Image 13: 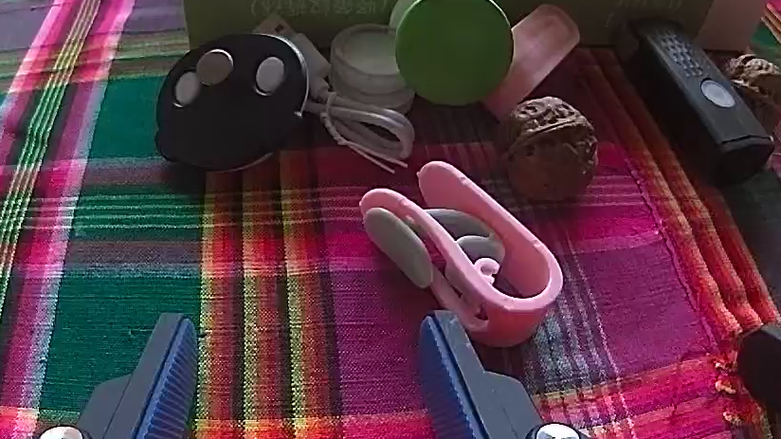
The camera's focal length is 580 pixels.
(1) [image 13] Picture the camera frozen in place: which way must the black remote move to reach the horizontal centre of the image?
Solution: left
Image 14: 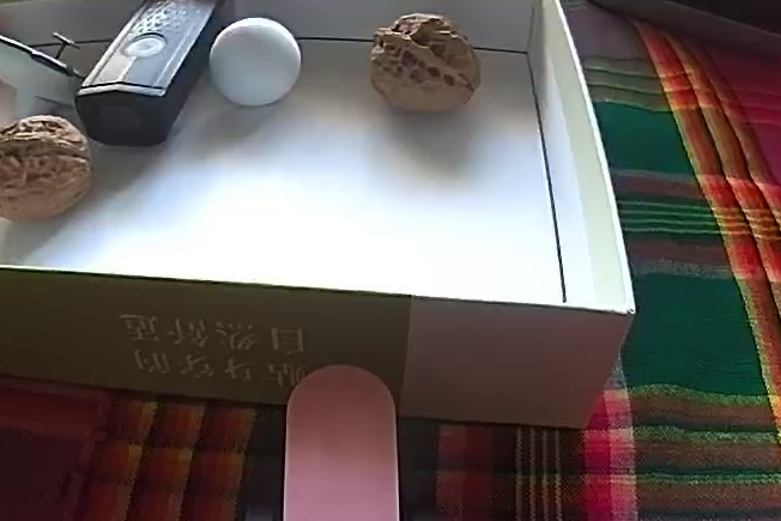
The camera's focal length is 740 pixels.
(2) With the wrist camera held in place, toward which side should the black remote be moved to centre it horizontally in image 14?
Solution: right
